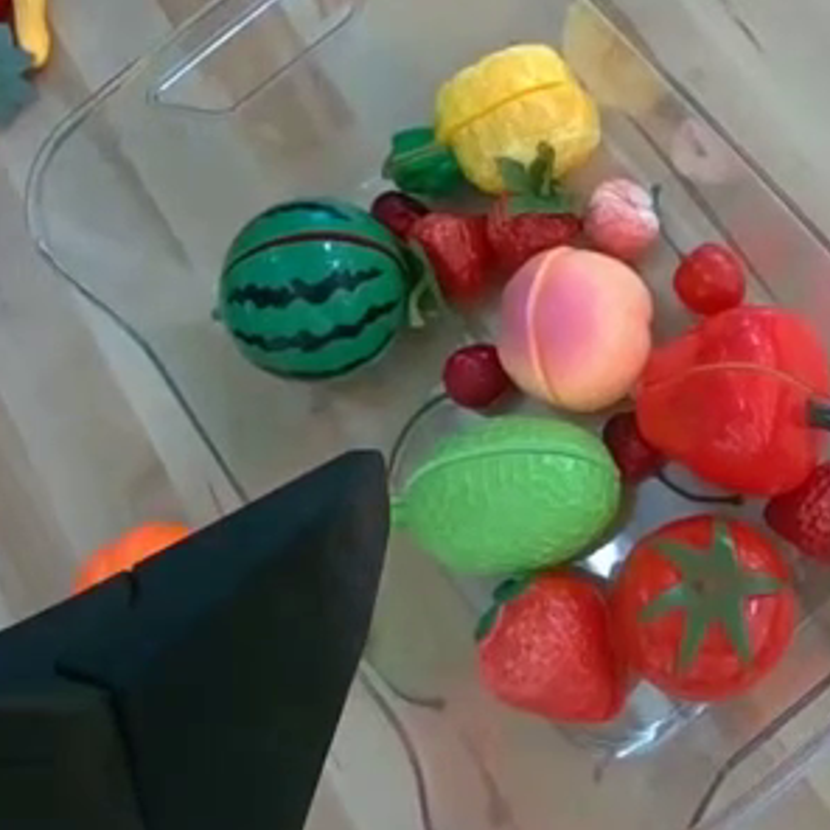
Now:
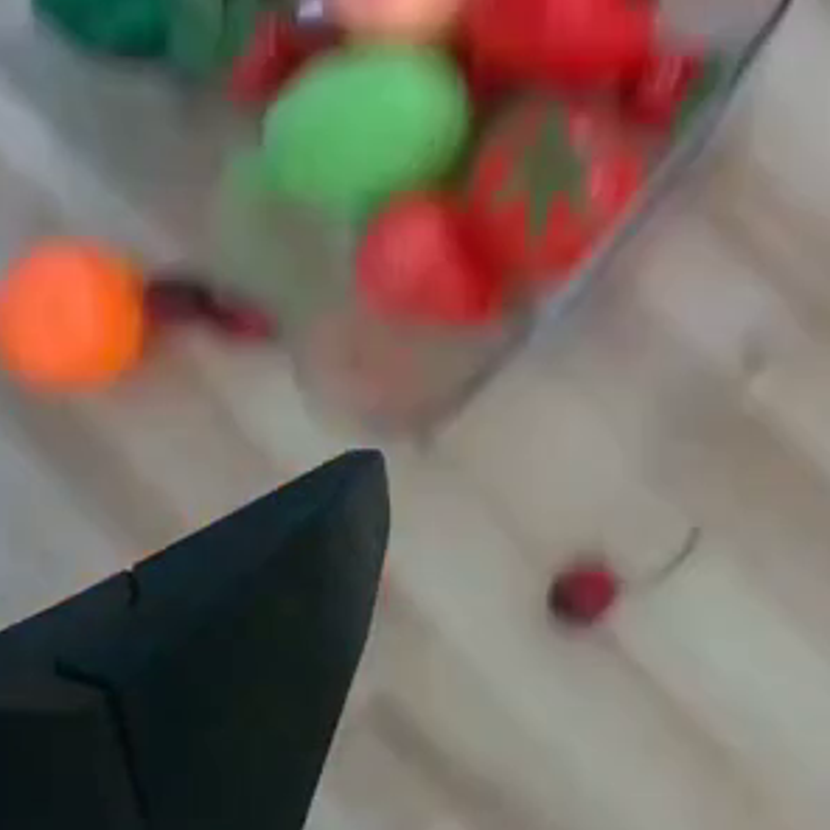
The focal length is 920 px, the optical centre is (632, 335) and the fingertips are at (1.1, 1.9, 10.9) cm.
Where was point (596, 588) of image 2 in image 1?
out of view
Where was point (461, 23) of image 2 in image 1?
[631, 400]
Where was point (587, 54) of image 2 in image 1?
[759, 476]
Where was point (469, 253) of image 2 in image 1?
[606, 657]
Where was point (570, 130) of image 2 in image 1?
[732, 553]
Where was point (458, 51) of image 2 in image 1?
[623, 419]
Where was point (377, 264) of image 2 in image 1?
[509, 645]
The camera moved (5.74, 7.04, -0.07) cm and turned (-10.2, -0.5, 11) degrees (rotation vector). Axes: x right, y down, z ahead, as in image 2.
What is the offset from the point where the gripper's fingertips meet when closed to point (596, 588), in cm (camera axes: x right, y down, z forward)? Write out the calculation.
Same point in image 1: out of view, so can't triangulate
Estimated depth ≈ 30.3 cm
Right of the camera = (x − centre x) × depth / focal length = (596 − 632) × 30.3 / 920 = -1.2 cm
Down from the camera = (y − centre y) × depth / focal length = (588 − 335) × 30.3 / 920 = 8.3 cm
Offset = (right, down, depth) − fingertips = (-1.2, 8.3, 30.3) − (1.1, 1.9, 10.9) = (-2.3, 6.4, 19.4) cm
Between the fingers? no
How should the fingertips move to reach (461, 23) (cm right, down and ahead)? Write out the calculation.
Same point in image 1: (631, 400)
Lens distortion: small
Without the rotation = (631, 400) rotated by (10.2, 0.5, -11) degrees = (636, 235)
Shift in y = 235 − 23 = 212 px
Pixels from centre = 235 − 335 = -100 px
Depth = (focal length × move down − pixels from centre × move ahead) / shift = (920 × 7.04 − (-100) × (-0.07)) / 212 = (6476.8 − 7) / 212 = 6469.8 / 212 = 30.5 cm
Right of the camera = (x − centre x) × depth / focal length = (461 − 632) × 30.5 / 920 = -5.7 cm
Down from the camera = (y − centre y) × depth / focal length = (23 − 335) × 30.5 / 920 = -10.3 cm
Offset = (right, down, depth) − fingertips = (-5.7, -10.3, 30.5) − (1.1, 1.9, 10.9) = (-6.8, -12.2, 19.6) cm
Between the fingers? no
